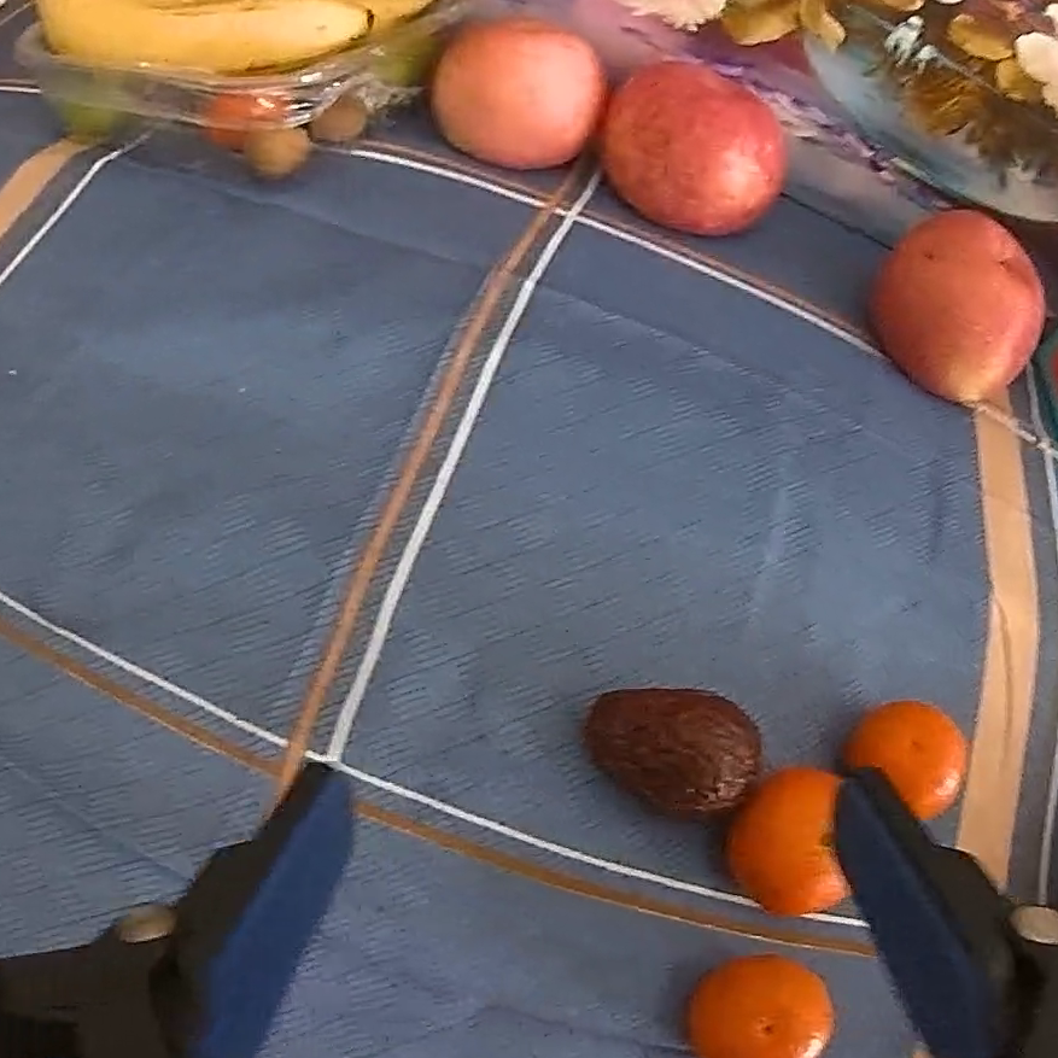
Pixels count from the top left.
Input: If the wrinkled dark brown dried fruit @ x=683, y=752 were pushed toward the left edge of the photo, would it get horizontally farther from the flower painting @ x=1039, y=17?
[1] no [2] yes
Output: 2
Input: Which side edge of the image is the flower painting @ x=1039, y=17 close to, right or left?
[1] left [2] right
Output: 2
